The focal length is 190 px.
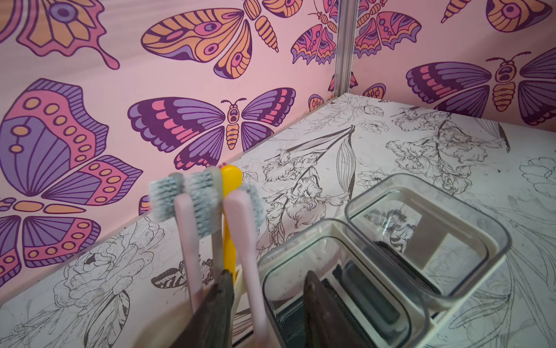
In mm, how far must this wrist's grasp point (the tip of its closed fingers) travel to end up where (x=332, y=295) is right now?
134

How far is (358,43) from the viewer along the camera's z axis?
55.0cm

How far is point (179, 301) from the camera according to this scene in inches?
8.85

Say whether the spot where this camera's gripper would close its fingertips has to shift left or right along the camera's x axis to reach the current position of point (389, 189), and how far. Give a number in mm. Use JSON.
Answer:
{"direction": "right", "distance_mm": 104}

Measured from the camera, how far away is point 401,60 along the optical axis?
49.4 centimetres

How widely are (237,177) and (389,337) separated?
0.184 meters

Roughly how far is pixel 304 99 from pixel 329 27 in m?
0.182

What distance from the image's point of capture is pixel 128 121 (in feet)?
1.000

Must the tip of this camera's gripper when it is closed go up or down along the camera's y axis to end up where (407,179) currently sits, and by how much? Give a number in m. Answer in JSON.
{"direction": "up", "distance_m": 0.043}

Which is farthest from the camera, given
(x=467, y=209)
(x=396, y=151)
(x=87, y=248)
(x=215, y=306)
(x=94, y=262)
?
(x=396, y=151)

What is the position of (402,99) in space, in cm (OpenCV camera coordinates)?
(36.8, -18.4, 53.5)

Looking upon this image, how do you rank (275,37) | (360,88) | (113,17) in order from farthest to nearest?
(360,88), (275,37), (113,17)

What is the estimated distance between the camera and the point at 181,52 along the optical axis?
0.319 meters

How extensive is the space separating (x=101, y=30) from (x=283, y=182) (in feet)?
1.061

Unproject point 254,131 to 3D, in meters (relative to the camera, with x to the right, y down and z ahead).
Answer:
(-0.036, -0.089, 0.476)

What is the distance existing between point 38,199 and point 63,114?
11.6cm

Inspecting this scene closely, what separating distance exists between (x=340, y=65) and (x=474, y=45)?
0.287 metres

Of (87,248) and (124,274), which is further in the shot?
(87,248)

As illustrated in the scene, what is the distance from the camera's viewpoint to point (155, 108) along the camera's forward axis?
0.322m

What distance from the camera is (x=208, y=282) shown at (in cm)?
23.6

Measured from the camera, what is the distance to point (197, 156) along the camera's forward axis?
1.310 feet

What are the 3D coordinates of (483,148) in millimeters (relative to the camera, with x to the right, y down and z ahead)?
(376, -37, 341)

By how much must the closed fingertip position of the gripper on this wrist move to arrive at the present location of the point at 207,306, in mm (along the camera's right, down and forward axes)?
(-22, -5, -25)

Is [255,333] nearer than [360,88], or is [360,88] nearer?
[255,333]

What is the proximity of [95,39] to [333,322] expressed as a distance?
0.371 meters

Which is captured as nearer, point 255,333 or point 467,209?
point 255,333

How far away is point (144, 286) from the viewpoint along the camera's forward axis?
9.57 inches
